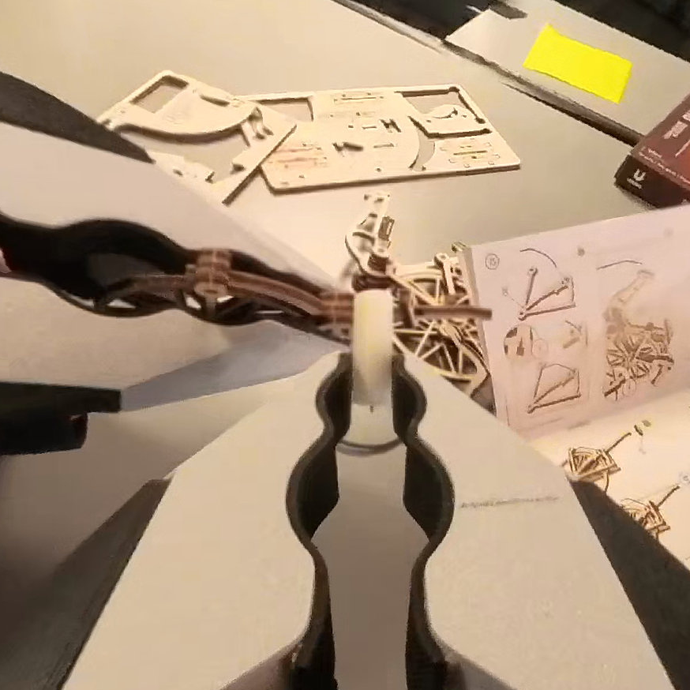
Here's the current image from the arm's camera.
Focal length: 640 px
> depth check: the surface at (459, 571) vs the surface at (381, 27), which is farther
surface at (381, 27)
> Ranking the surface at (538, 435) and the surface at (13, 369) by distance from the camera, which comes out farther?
surface at (538, 435)
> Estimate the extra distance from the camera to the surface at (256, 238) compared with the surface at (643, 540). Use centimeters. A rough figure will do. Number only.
9
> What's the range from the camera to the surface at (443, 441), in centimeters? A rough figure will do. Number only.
10
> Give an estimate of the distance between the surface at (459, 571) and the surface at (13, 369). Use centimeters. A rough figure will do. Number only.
12
